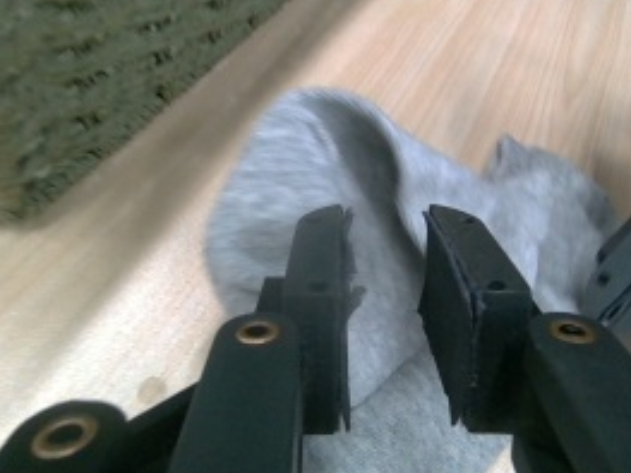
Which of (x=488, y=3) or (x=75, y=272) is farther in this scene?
(x=488, y=3)

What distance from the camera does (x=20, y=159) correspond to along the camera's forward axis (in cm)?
11.7

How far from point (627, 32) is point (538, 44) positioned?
97 millimetres

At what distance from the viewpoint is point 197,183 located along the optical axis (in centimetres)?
15.7

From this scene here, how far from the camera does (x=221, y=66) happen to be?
0.611ft

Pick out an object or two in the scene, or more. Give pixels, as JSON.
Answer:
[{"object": "grey sock", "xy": [332, 154]}]

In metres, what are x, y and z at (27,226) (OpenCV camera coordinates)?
(-0.073, -0.003, 0.135)

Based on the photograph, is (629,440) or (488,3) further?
(488,3)

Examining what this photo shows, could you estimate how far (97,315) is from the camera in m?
0.129

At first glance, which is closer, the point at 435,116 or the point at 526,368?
the point at 526,368

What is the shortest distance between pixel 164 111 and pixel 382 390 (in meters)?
0.109

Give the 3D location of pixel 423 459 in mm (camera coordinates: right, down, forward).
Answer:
(25, 51, 119)

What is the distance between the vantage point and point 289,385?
6.1 centimetres

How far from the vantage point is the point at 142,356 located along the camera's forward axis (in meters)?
0.127

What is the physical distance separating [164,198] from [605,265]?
120mm

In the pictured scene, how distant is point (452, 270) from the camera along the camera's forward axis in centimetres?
8.3

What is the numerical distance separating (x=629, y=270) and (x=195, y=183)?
0.394 feet

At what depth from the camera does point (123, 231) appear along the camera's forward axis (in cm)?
14.2
